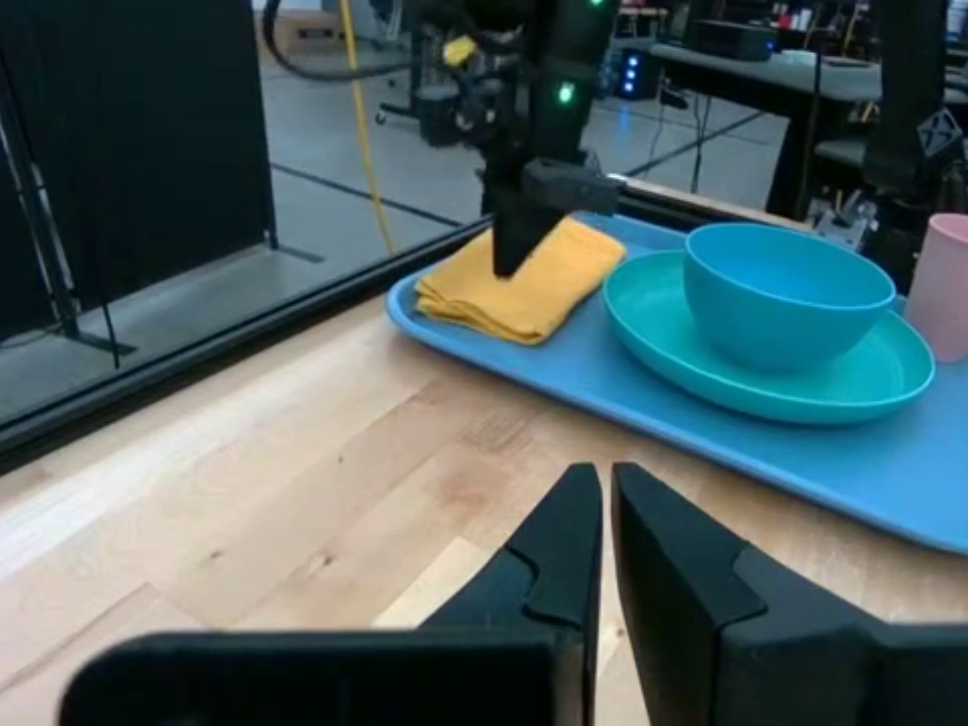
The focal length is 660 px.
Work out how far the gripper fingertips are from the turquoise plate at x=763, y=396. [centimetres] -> 32.4 cm.
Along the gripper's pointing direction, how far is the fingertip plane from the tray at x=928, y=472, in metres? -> 0.266 m.
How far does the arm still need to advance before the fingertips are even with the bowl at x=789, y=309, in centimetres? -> 30.8 cm.
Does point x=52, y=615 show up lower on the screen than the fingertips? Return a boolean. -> True.
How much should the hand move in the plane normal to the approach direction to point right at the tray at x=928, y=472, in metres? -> 0.235 m right, 0.145 m down.
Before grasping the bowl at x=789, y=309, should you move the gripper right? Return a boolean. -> True
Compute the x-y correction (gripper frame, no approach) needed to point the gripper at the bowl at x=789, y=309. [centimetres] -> 14.9 cm right, 5.1 cm down.
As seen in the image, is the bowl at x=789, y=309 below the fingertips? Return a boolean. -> False.
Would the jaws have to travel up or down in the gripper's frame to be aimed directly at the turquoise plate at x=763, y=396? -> Down.
